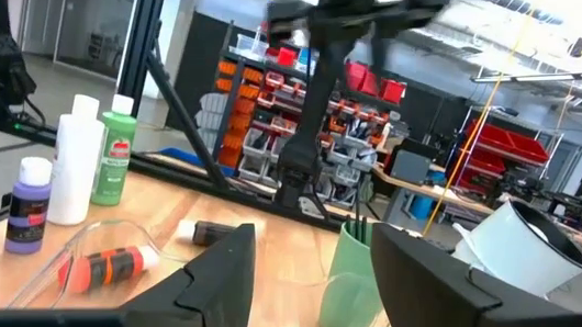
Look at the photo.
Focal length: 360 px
If this image had been mistakenly mirrored left-to-right, on which side of the green cup would the tall white bottle at (81, 130) appear, left or right? -> Right
A tool is carried from the green cup straight over to the tall white bottle at (81, 130). Does it head right or left in the picture? -> Left
In a coordinate system for this image where y increases upward, would the tall white bottle at (81, 130) get a higher y value than the small purple bottle at (25, 222)? -> Yes
